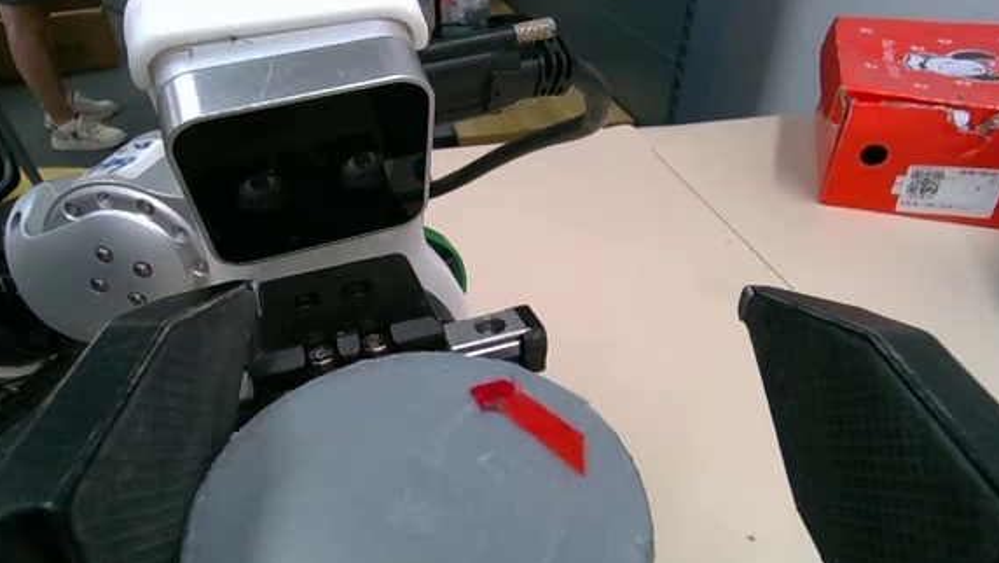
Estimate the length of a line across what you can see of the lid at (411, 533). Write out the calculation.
True size: about 4.8 cm
Opposite edges: (187, 533), (652, 533)
Size in pixels = 652 - 187 = 465 px
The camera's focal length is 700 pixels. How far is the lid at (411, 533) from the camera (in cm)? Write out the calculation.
Distance = focal length * true size / size in pixels = 700 * 4.8 / 465 = 7.2 cm
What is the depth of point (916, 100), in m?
0.53
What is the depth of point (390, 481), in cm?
7.4
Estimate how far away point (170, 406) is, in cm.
6.7
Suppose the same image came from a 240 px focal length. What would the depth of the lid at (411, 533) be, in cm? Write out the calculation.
Distance = focal length * true size / size in pixels = 240 * 4.8 / 465 = 2.5 cm
